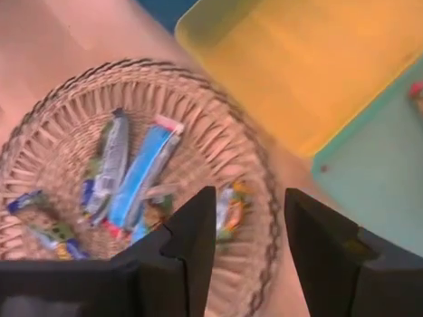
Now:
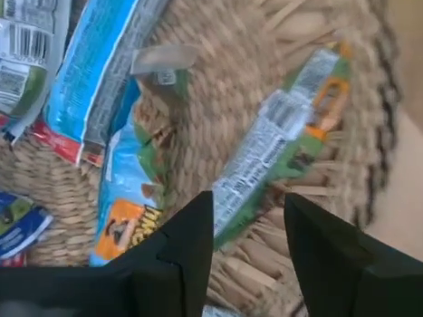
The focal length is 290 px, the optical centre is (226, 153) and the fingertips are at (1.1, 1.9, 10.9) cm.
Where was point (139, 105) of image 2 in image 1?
[145, 212]
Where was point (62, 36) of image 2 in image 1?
[119, 180]
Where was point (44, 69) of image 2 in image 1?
[110, 194]
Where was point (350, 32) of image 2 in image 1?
[252, 174]
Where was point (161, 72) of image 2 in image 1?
[156, 197]
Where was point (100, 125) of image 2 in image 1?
[131, 220]
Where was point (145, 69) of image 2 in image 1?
[150, 195]
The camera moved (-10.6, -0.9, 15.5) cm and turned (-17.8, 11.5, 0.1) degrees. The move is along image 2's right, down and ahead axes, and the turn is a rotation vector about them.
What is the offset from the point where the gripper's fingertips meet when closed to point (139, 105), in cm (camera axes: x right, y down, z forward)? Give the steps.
Same point in image 1: (145, 212)
Lens distortion: small
Without the rotation = (145, 212) rotated by (17.8, -11.5, -0.1) degrees = (79, 122)
Parallax in x = 79 - 139 = -60 px
Pixels from centre = 79 - 226 = -147 px
Depth = (focal length * move right - pixels from centre * move ahead) / parallax = (290 * (-10.6) - (-147) * 15.5) / (-60) = (-3074 - (-2278.5)) / (-60) = -795.5 / (-60) = 13.3 cm
Right of the camera = (x - centre x) * depth / focal length = (139 - 226) * 13.3 / 290 = -4.0 cm
Down from the camera = (y - centre y) * depth / focal length = (105 - 153) * 13.3 / 290 = -2.2 cm
Offset = (right, down, depth) - fingertips = (-4.0, -2.2, 13.3) - (1.1, 1.9, 10.9) = (-5.1, -4.1, 2.4) cm
Between the fingers? no
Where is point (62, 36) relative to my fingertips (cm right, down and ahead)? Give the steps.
Same point in image 1: (119, 180)
Lens distortion: small
Without the rotation = (119, 180) rotated by (17.8, -11.5, -0.1) degrees = (43, 87)
Parallax in y = 87 - 36 = 51 px
Pixels from centre = 87 - 153 = -66 px
Depth = (focal length * move down - pixels from centre * move ahead) / parallax = (290 * (-0.9) - (-66) * 15.5) / 51 = (-261 - (-1023)) / 51 = 762 / 51 = 14.9 cm
Right of the camera = (x - centre x) * depth / focal length = (62 - 226) * 14.9 / 290 = -8.4 cm
Down from the camera = (y - centre y) * depth / focal length = (36 - 153) * 14.9 / 290 = -6.0 cm
Offset = (right, down, depth) - fingertips = (-8.4, -6.0, 14.9) - (1.1, 1.9, 10.9) = (-9.5, -7.9, 4.0) cm
Between the fingers? no
